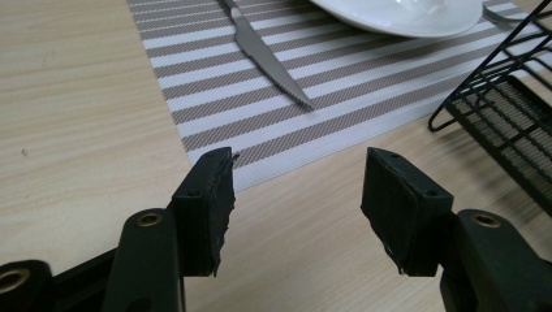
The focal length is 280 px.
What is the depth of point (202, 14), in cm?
25.3
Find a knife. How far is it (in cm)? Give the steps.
Position in the image: (266, 59)
Edges: (253, 63), (270, 50)
Apparent size = sqrt((270 - 253)^2 + (63 - 50)^2) = 21 px
Physical size ≈ 1.8 cm
Depth = focal length * physical size / apparent size = 280 * 1.8 / 21 = 24.0 cm
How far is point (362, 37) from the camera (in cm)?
27.4
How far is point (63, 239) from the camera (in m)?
0.14
